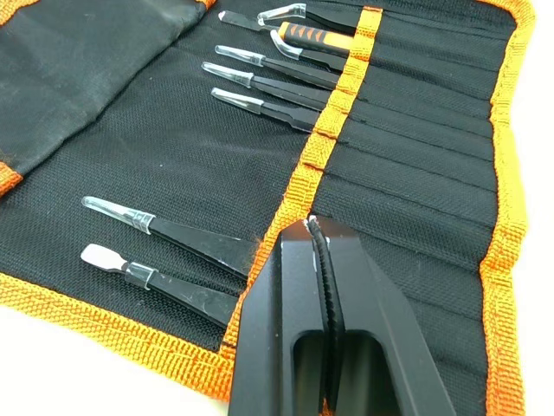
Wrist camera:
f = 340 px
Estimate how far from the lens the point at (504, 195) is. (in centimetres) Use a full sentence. The point at (504, 195) appears at a camera distance of 11.2 centimetres.
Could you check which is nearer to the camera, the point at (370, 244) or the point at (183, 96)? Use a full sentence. When the point at (370, 244) and the point at (183, 96) are compared by distance to the camera, the closer is the point at (370, 244).
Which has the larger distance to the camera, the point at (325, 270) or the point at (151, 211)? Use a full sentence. Of the point at (325, 270) and the point at (151, 211), the more remote from the camera is the point at (151, 211).
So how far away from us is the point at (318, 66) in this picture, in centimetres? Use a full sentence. Relative to the camera, the point at (318, 66) sits at a depth of 15.4 centimetres.
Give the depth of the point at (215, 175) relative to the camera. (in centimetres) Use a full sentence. The point at (215, 175) has a depth from the camera of 11.6 centimetres.
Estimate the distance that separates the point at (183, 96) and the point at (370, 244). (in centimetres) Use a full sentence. Taking depth into account, the point at (183, 96) and the point at (370, 244) are 9.3 centimetres apart.
